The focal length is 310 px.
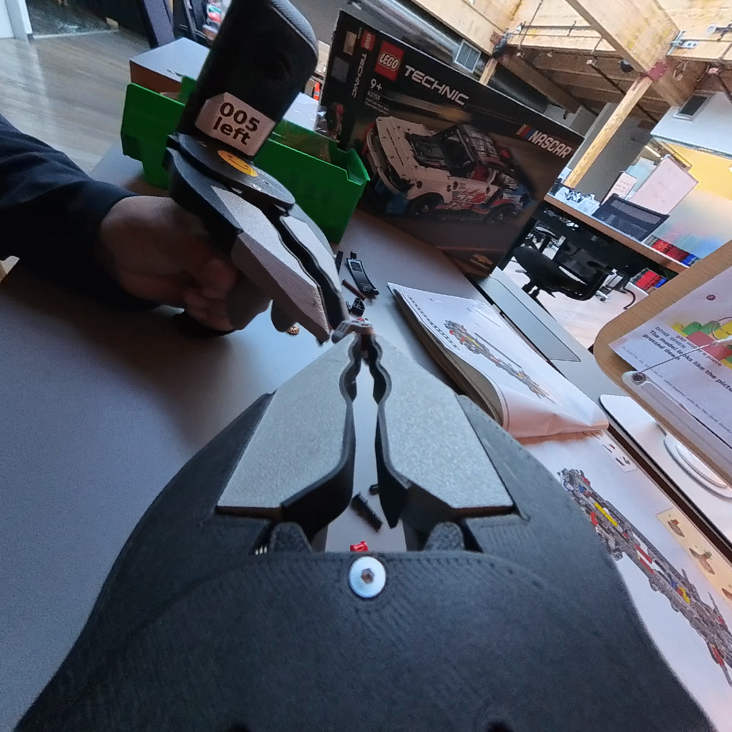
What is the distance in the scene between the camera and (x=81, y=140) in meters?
1.96

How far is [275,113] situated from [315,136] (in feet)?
1.38

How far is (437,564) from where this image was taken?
0.05 metres

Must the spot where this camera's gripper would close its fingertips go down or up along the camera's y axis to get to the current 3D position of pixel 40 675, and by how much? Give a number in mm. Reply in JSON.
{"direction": "down", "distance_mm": 125}

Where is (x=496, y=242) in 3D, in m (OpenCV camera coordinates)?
(0.271, -0.257, 0.638)

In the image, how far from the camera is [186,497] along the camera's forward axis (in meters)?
0.07

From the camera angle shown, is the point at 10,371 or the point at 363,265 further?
the point at 363,265

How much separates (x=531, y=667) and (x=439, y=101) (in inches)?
27.98

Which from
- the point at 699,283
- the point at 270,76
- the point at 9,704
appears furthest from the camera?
the point at 699,283

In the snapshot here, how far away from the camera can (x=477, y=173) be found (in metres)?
0.58

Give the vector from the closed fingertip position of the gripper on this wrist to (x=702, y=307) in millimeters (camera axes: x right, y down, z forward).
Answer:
(367, -50, 181)

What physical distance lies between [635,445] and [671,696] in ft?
1.50

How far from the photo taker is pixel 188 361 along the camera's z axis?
0.23 metres

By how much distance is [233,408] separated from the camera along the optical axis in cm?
21.5

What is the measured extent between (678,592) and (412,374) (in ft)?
1.02

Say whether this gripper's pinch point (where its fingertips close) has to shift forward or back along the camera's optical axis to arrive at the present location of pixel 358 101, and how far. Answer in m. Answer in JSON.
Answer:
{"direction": "forward", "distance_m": 0.405}

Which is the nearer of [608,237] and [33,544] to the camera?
[33,544]

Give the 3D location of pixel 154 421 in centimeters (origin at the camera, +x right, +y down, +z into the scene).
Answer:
(-13.0, 3.4, 18.8)

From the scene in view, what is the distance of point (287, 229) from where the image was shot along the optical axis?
18.5cm

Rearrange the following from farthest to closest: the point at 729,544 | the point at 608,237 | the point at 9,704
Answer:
the point at 608,237 > the point at 729,544 > the point at 9,704

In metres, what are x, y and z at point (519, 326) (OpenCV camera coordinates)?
(0.263, -0.069, 0.528)

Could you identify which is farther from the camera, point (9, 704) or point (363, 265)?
point (363, 265)

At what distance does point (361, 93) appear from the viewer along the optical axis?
550 mm

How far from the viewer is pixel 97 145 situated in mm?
2001

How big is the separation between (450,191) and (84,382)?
2.125 ft

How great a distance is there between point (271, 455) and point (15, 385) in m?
0.20

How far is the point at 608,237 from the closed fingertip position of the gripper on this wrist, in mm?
1978
